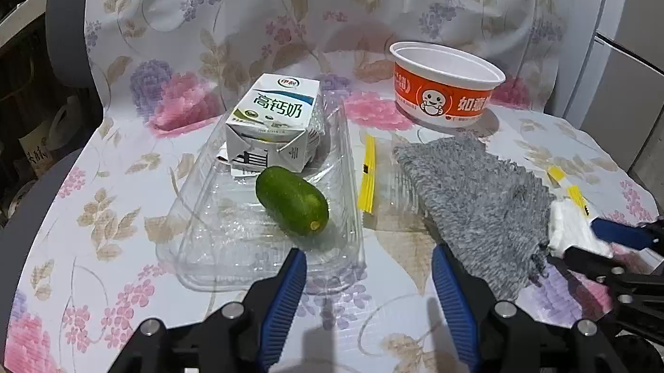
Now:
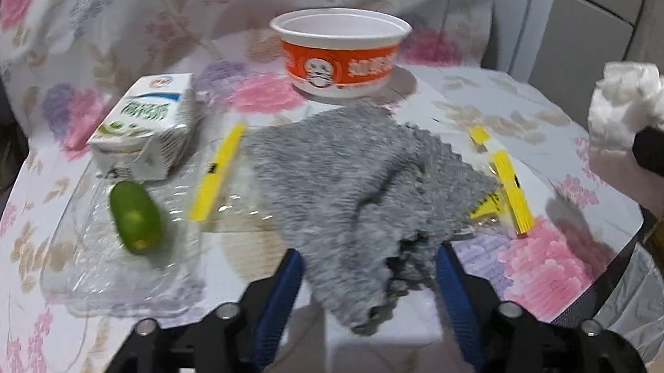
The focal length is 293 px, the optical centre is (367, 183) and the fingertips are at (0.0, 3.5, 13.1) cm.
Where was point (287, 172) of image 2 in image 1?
[444, 184]
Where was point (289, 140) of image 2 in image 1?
[433, 158]
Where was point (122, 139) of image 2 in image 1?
[268, 127]
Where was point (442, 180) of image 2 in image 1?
[537, 207]
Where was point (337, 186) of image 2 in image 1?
[480, 201]
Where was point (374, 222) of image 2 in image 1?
[517, 230]
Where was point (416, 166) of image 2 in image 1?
[522, 195]
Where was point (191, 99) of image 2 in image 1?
[321, 105]
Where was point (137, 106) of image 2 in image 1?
[268, 100]
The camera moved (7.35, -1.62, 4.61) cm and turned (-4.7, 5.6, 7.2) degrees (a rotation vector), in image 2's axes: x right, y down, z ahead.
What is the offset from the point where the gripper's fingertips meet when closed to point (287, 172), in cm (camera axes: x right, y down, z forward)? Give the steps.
Same point in image 1: (444, 184)
Lens distortion: small
Without the rotation = (444, 184) rotated by (4.7, -5.6, -7.2) degrees = (412, 152)
Disparity in x = 412 - 287 = 125 px
Pixels from centre = 412 - 367 = 45 px
Depth = (focal length × move right - pixels from centre × move ahead) / disparity = (293 × 7.35 - 45 × 4.61) / 125 = (2153.55 - 207.45) / 125 = 1946.1 / 125 = 15.6 cm
Right of the camera ≈ -4.4 cm
Down from the camera ≈ -0.6 cm
Offset = (right, down, depth) - fingertips = (-4.4, -0.6, 15.6) - (0.0, 3.5, 13.1) = (-4.4, -4.1, 2.5) cm
Between the fingers? no
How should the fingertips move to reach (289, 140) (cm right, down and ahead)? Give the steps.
Same point in image 1: (433, 158)
Lens distortion: small
Without the rotation = (433, 158) rotated by (4.7, -5.6, -7.2) degrees = (399, 128)
Disparity in x = 399 - 289 = 110 px
Pixels from centre = 399 - 367 = 32 px
Depth = (focal length × move right - pixels from centre × move ahead) / disparity = (293 × 7.35 - 32 × 4.61) / 110 = (2153.55 - 147.52) / 110 = 2006.03 / 110 = 18.2 cm
Right of the camera ≈ -5.0 cm
Down from the camera ≈ -2.8 cm
Offset = (right, down, depth) - fingertips = (-5.0, -2.8, 18.2) - (0.0, 3.5, 13.1) = (-5.0, -6.3, 5.1) cm
Between the fingers? no
